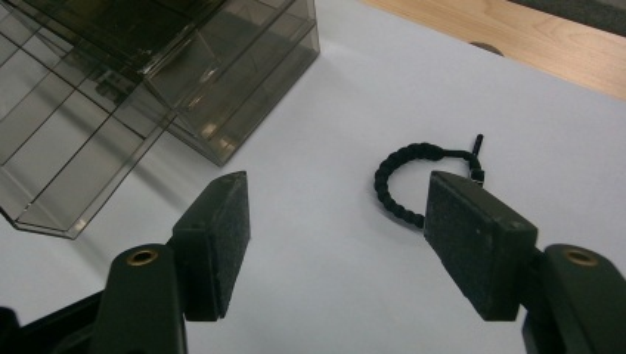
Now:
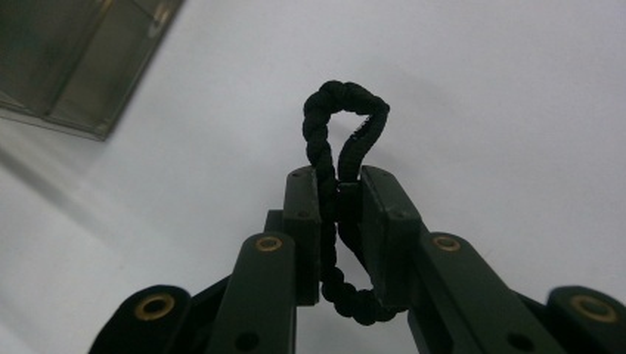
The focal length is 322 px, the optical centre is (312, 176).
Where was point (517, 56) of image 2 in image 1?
[491, 142]
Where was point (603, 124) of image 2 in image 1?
[544, 184]
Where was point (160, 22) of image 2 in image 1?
[273, 102]
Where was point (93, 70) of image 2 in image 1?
[236, 120]
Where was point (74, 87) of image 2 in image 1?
[224, 128]
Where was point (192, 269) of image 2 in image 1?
[271, 258]
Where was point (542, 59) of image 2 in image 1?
[505, 145]
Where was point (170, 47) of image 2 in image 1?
[274, 117]
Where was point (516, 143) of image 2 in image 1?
[493, 191]
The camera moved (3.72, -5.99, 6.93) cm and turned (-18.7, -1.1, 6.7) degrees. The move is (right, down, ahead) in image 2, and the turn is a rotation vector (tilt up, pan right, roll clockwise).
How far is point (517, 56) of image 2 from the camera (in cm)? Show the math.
Same point in image 1: (491, 142)
Lens distortion: small
Without the rotation = (491, 142) rotated by (18.7, 1.1, -6.7) degrees = (507, 2)
Parallax in y = 2 − 56 = -54 px
Pixels from centre = 2 − 176 = -174 px
Depth = (focal length × move down − pixels from centre × move ahead) ÷ parallax = (322 × (-5.99) − (-174) × 6.93) ÷ (-54) = (-1928.78 − (-1205.82)) ÷ (-54) = -722.96 ÷ (-54) = 13.4 cm
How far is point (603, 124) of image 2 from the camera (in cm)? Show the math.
Same point in image 1: (544, 184)
Lens distortion: small
Without the rotation = (544, 184) rotated by (18.7, 1.1, -6.7) degrees = (561, 45)
Parallax in y = 45 − 124 = -79 px
Pixels from centre = 45 − 176 = -131 px
Depth = (focal length × move down − pixels from centre × move ahead) ÷ parallax = (322 × (-5.99) − (-131) × 6.93) ÷ (-79) = (-1928.78 − (-907.83)) ÷ (-79) = -1020.95 ÷ (-79) = 12.9 cm
